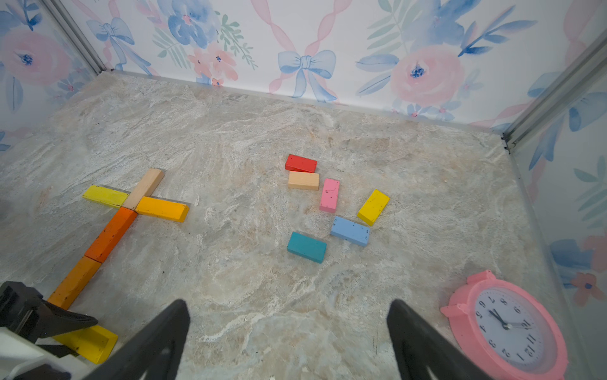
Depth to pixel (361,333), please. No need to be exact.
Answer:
12 inches
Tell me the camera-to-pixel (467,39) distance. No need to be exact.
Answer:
16 inches
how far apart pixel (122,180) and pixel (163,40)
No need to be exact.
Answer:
15 inches
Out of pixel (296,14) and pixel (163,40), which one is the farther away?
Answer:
Pixel (163,40)
